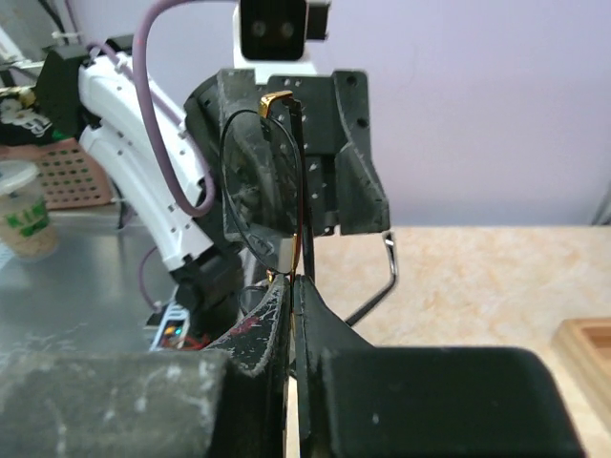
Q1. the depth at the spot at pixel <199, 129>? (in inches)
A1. 12.9 in

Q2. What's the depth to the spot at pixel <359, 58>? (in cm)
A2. 63.0 cm

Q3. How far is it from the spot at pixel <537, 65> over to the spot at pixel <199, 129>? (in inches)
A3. 23.8 in

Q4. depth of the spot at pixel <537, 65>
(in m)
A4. 0.627 m

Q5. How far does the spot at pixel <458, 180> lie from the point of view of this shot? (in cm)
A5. 76.0 cm

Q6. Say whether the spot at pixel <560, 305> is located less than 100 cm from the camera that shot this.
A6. yes

